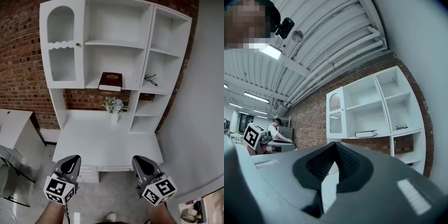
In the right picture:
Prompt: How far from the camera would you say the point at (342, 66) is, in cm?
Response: 116.5

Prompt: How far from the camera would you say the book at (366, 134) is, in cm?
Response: 50.7

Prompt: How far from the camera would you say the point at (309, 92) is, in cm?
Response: 201.0

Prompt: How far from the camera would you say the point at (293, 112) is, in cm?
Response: 271.3

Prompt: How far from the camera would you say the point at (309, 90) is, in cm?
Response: 178.4

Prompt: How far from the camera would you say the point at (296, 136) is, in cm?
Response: 206.0

